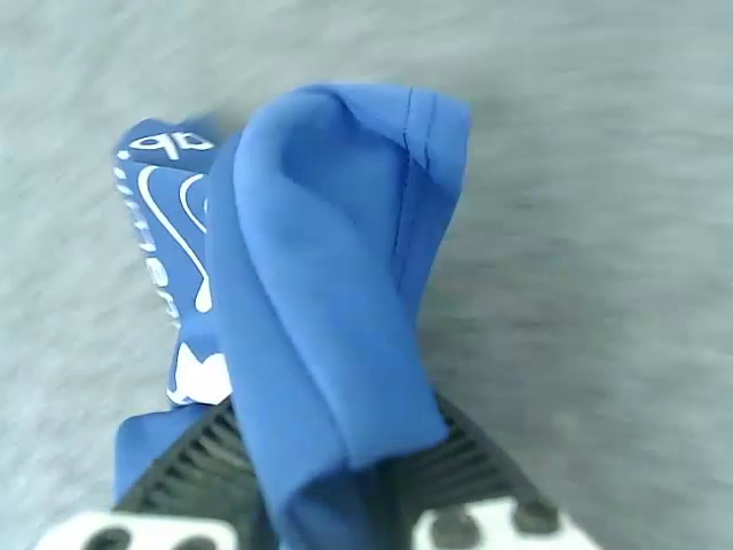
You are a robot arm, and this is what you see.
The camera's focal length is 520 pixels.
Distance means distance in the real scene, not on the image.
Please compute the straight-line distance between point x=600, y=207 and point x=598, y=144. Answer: 28 millimetres
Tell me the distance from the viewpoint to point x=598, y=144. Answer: 224 millimetres
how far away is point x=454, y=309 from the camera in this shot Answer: 225 millimetres
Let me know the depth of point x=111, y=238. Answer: 249 millimetres
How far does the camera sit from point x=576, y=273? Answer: 221 millimetres
